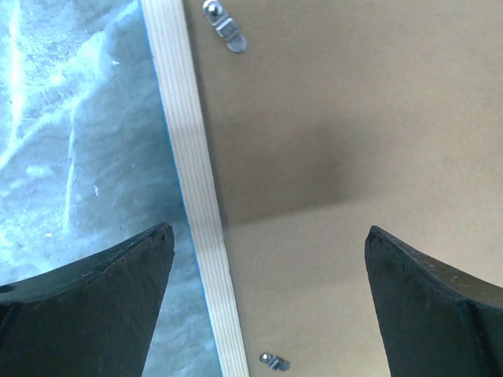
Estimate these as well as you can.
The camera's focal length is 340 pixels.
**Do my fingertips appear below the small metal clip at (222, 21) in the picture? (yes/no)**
yes

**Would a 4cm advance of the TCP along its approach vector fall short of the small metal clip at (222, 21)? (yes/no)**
yes

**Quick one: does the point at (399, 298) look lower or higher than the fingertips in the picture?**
lower

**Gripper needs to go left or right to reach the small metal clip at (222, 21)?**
left

